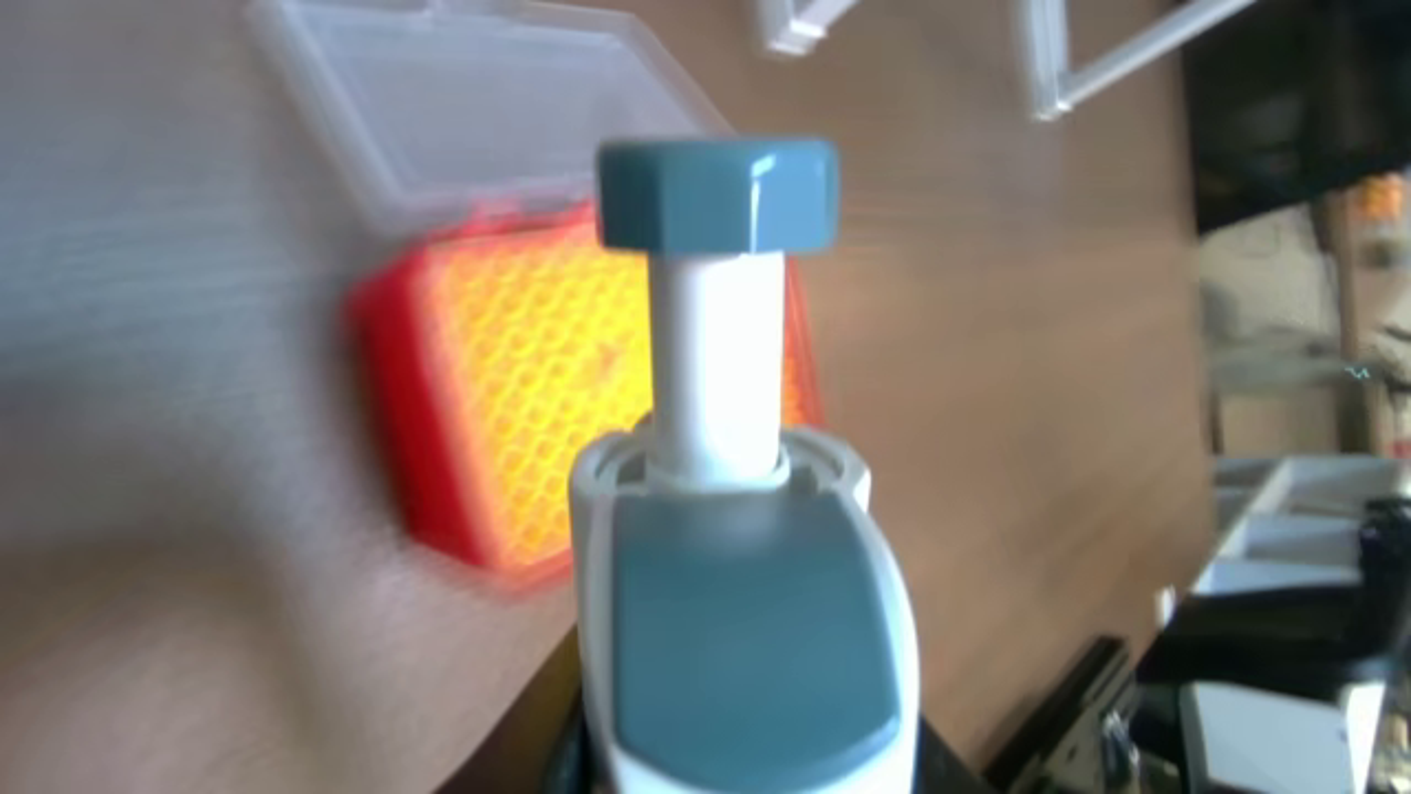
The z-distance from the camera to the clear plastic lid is 229 mm.
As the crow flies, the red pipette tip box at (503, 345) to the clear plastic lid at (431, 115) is 95 mm.
